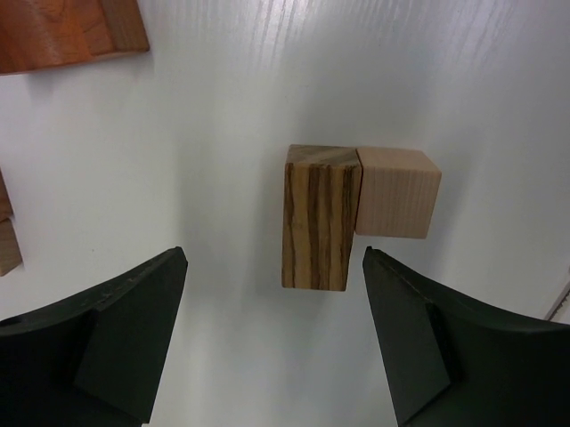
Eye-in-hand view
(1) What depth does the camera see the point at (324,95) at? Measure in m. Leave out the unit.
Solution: 0.15
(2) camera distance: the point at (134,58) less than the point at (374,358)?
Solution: Yes.
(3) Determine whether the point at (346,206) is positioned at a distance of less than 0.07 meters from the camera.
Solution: No.
